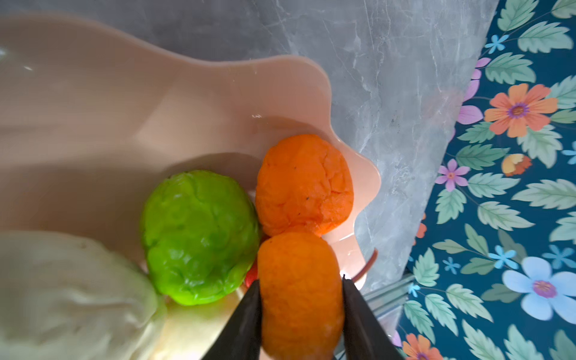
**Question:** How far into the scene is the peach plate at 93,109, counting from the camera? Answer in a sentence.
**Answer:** Looking through the camera, the peach plate at 93,109 is about 7.7 cm away.

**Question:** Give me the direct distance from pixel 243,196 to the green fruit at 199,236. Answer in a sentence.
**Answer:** In the real scene, pixel 243,196 and the green fruit at 199,236 are separated by 3.3 cm, point to point.

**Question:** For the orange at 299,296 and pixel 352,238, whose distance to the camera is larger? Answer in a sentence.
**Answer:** Between the orange at 299,296 and pixel 352,238, the object deeper in the scene is pixel 352,238.

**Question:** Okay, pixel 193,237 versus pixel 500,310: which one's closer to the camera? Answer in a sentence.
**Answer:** When pixel 193,237 and pixel 500,310 are compared by distance to the camera, the closer is pixel 193,237.

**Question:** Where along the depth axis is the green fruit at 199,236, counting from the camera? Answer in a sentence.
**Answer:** The camera is separated from the green fruit at 199,236 by 9.8 cm.

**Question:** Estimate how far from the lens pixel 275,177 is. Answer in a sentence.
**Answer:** In this image, the depth of pixel 275,177 is roughly 11.7 cm.

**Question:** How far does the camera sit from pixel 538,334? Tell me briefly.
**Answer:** The camera depth at pixel 538,334 is 31.3 cm.

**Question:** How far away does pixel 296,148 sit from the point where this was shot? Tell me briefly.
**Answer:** Along the camera's viewing axis, pixel 296,148 is 12.2 cm out.

